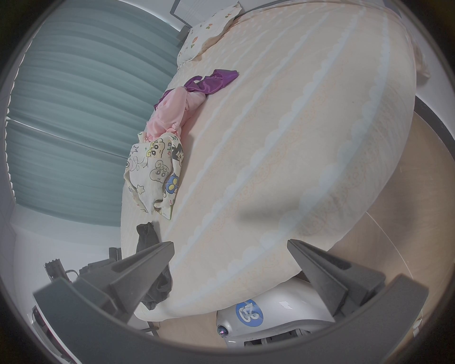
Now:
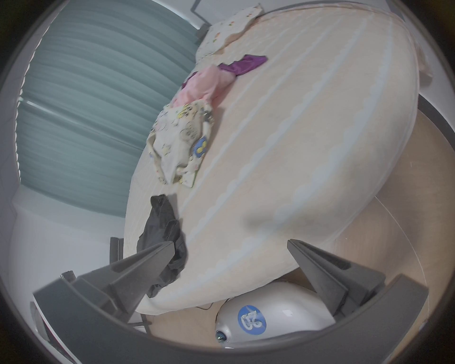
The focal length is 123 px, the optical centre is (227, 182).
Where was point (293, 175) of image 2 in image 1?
[245, 235]
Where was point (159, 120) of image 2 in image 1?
[132, 156]
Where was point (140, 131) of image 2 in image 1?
[128, 141]
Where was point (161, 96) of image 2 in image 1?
[146, 104]
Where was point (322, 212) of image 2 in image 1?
[269, 273]
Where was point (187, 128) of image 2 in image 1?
[156, 167]
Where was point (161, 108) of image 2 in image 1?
[147, 116]
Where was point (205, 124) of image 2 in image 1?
[173, 160]
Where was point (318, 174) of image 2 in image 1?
[268, 240]
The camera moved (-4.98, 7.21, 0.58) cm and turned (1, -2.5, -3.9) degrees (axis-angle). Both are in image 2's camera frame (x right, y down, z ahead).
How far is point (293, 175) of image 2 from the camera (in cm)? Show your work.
Match in image 1: (245, 235)
Lens distortion: too large to triangulate
Depth ≈ 12.5 cm
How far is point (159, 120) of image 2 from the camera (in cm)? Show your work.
Match in image 1: (132, 156)
Lens distortion: too large to triangulate
Depth ≈ 23.7 cm
